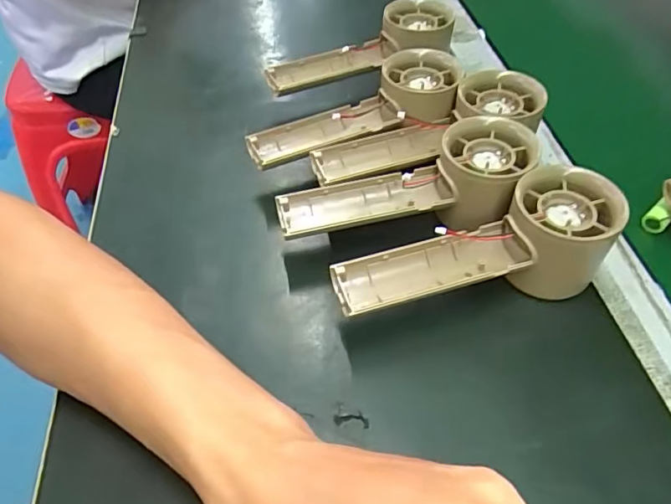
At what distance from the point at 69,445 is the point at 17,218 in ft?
0.389

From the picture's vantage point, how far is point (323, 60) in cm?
42.3

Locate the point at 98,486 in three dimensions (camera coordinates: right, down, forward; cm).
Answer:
(-11.7, 11.5, 25.4)

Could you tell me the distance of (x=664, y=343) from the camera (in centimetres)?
27.9

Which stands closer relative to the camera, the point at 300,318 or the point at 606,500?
the point at 606,500

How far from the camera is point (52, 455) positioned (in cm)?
25.0

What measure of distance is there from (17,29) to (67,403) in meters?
0.790

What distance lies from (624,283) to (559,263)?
0.208 ft

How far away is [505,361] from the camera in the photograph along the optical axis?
0.277 m

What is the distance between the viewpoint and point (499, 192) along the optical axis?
0.965ft

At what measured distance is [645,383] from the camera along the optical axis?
268 mm

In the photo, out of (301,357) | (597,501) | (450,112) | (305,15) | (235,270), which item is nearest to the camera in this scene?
(597,501)

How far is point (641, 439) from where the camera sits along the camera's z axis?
0.248 m

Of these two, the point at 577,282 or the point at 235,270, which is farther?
the point at 235,270

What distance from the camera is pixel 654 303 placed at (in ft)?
0.973

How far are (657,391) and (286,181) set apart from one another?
0.833ft

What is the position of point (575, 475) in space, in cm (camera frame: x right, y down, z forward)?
(11.0, 10.3, 23.7)

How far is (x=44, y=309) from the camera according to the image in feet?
0.752

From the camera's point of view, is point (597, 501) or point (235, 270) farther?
point (235, 270)

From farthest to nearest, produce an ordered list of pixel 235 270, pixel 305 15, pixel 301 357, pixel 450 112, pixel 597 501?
pixel 305 15 → pixel 450 112 → pixel 235 270 → pixel 301 357 → pixel 597 501

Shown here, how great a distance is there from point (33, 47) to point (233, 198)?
26.92 inches

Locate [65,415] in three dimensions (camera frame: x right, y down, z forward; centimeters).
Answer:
(-13.3, 8.1, 25.4)

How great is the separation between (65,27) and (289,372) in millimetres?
755
